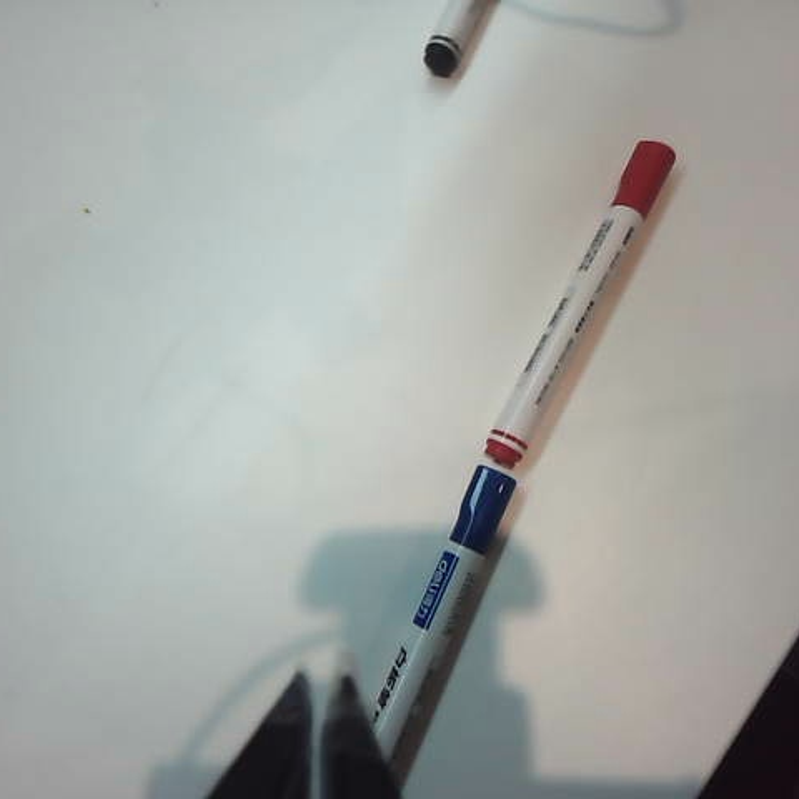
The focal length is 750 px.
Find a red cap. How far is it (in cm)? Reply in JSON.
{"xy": [650, 165], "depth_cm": 30.4}
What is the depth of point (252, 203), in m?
0.350
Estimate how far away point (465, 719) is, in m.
0.274
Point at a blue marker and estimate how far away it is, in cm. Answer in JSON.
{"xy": [453, 583], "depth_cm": 27.3}
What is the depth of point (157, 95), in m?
0.376
